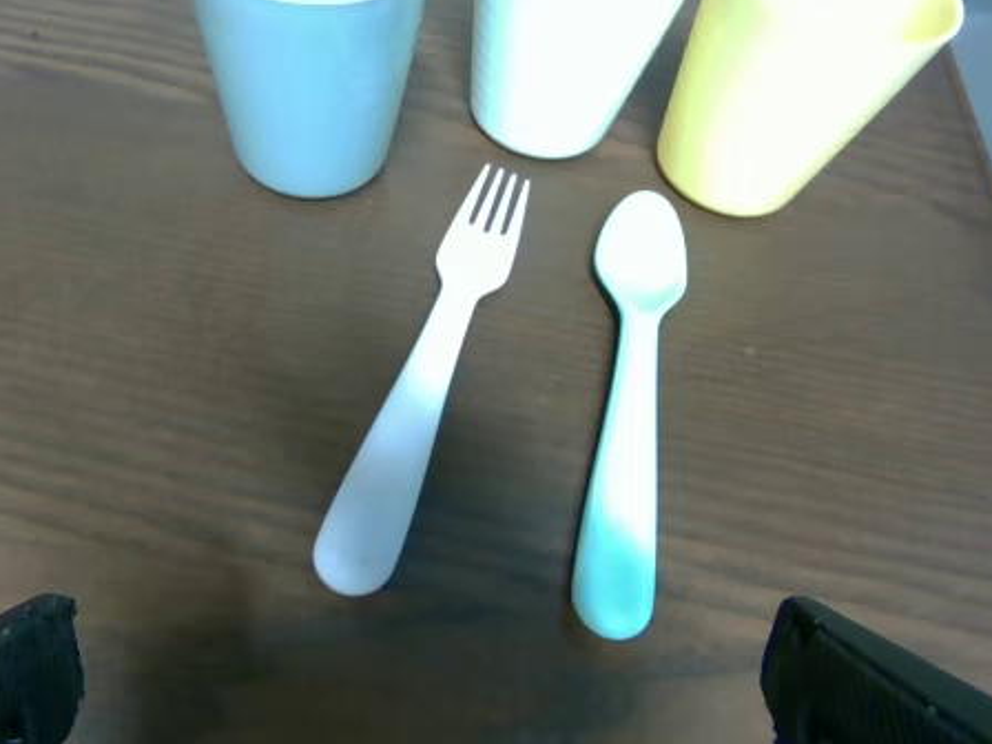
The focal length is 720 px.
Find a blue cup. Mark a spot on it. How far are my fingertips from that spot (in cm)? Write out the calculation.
Where the fingertips would meet: pixel (405, 637), depth ≈ 9.5 cm
Blue cup: pixel (311, 40), depth ≈ 19.7 cm
Ahead = object depth - fingertip depth = 19.7 - 9.5 = 10.2 cm
Right of the fingertips ≈ -2.7 cm
Down from the fingertips ≈ -12.8 cm
Straight-line distance = √(ahead² + right² + down²) = √(10.2² + (-2.7)² + (-12.8)²) = 16.6 cm
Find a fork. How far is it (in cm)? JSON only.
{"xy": [359, 539], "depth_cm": 19.4}
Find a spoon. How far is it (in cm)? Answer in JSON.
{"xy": [641, 255], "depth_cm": 25.3}
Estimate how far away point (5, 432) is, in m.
0.203
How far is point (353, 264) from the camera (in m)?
0.248
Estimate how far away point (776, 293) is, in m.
0.263
